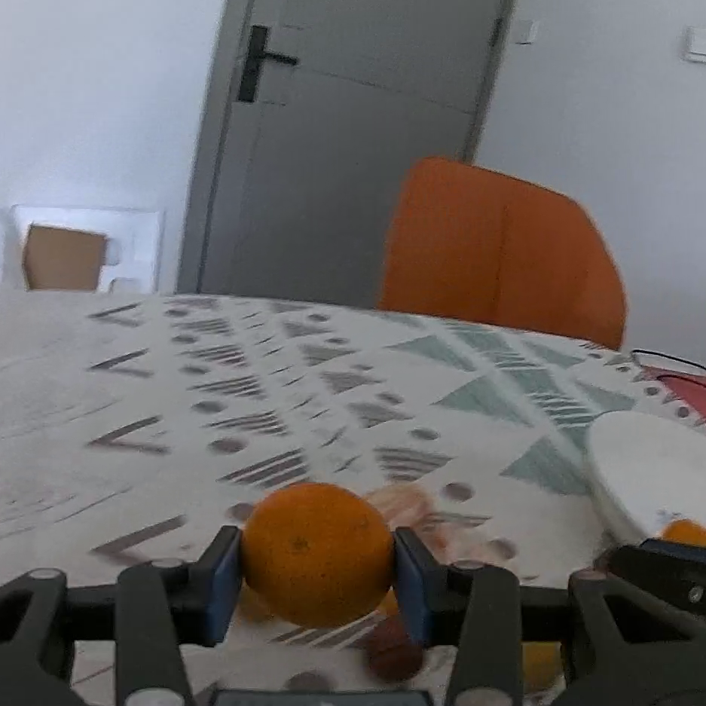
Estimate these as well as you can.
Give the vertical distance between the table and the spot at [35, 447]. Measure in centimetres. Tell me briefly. It's 0.0 centimeters up.
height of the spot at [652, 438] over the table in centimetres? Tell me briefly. Its height is 2.6 centimeters.
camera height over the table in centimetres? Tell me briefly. The camera is at 18.0 centimeters.
